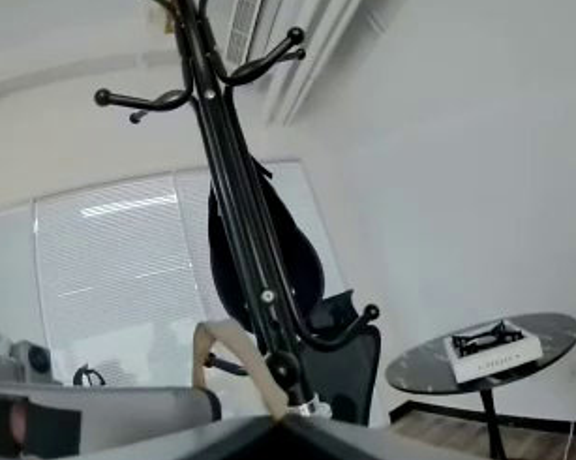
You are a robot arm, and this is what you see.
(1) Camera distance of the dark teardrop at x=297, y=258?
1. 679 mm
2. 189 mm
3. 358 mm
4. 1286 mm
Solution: 3
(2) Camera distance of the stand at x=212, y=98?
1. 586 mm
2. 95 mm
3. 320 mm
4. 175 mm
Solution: 3
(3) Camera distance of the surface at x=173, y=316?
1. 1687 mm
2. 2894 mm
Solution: 1
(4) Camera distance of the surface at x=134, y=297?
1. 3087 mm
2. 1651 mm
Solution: 2
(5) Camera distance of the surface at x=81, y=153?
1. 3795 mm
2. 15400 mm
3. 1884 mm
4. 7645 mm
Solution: 3
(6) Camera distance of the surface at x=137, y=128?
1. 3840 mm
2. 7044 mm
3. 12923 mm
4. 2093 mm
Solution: 4
